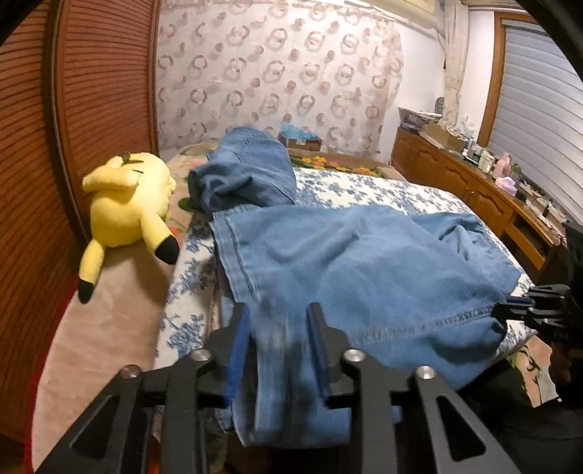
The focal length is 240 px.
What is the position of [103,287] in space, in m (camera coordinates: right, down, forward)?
(-0.471, 0.120, 0.460)

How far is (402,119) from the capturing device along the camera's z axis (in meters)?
2.15

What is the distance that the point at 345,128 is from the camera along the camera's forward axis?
2.15 meters

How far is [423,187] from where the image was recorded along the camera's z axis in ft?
1.99

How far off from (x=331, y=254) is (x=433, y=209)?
42.9 centimetres

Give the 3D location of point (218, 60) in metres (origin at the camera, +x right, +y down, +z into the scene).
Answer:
(-0.608, -1.576, 1.639)

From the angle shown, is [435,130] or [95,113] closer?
[95,113]

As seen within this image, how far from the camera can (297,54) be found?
170.0 cm

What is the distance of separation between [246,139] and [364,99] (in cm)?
206.5

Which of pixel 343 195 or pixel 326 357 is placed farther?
pixel 343 195

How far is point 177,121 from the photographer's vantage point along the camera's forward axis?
6.272 ft

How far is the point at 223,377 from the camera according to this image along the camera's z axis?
0.218 feet

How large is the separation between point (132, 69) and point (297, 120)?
159.1cm

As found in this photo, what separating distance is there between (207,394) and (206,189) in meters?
0.27

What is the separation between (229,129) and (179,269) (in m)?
2.11

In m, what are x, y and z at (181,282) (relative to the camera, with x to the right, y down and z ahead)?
(-0.122, 0.050, 0.243)

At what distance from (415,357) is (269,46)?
2.33 meters

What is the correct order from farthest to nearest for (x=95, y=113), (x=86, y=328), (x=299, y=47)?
(x=299, y=47) → (x=95, y=113) → (x=86, y=328)

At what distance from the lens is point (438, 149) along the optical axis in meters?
1.69

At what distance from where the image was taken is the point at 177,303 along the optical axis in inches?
8.68

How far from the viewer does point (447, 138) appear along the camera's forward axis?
160.1 centimetres

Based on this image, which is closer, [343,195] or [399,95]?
[343,195]

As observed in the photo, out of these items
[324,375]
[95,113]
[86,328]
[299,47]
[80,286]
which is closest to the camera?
[324,375]
